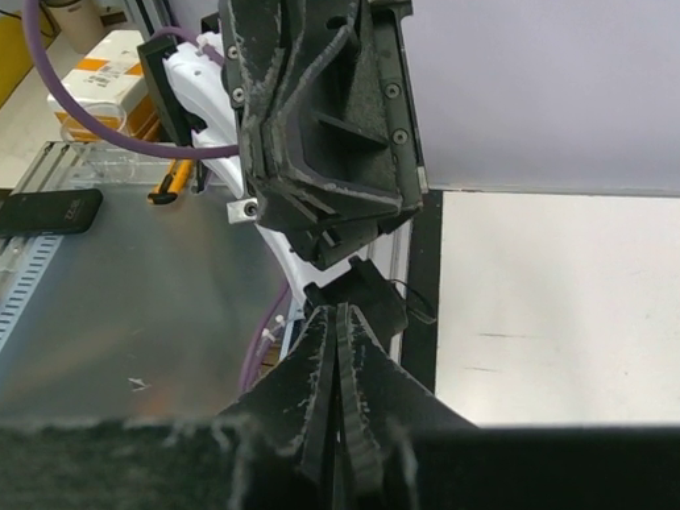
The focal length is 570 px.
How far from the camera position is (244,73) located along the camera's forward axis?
189mm

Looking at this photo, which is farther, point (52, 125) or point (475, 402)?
point (52, 125)

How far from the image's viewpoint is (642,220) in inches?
26.27

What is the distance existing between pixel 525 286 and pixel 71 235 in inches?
22.78

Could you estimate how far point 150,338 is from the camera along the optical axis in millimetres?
643

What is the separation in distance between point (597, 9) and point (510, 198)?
0.233m

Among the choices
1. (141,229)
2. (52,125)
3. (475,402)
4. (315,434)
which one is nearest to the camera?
(315,434)

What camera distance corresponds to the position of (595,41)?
1.953 feet

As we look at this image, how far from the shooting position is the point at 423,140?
72.4cm

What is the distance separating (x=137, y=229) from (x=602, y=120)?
59.6cm

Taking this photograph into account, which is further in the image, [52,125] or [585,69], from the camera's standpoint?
[52,125]

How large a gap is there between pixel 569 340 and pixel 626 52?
0.313 m

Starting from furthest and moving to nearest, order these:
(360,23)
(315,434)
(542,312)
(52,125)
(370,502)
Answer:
(52,125)
(542,312)
(360,23)
(315,434)
(370,502)

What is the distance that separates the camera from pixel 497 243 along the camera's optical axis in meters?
0.671

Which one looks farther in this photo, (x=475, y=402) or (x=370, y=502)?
(x=475, y=402)

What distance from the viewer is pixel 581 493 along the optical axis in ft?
0.101

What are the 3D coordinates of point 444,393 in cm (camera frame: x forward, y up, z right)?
(56.7, -13.8, 10.4)

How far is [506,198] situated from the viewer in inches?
28.12

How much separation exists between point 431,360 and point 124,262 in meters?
0.398

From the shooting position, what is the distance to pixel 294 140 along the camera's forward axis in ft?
0.497

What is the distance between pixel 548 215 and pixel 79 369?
1.876ft

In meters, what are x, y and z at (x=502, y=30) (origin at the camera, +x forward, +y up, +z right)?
(0.602, 0.239, 0.174)

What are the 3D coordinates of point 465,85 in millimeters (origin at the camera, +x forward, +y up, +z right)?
(656, 197, 146)
